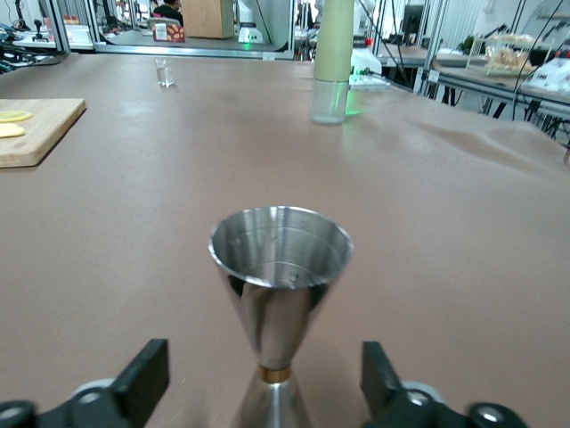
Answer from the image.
Where in the image can you see the jigger?
Answer: [280, 294]
Please tell me the depth of the spot at pixel [347, 219] as seen from the camera.
Answer: Roughly 359 mm.
Work out how far the spot at pixel [147, 415] is from the camera's viewpoint.
Answer: That's 129 mm.
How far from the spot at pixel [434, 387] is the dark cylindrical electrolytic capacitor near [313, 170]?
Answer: No dark cylindrical electrolytic capacitor in view, so I can't say.
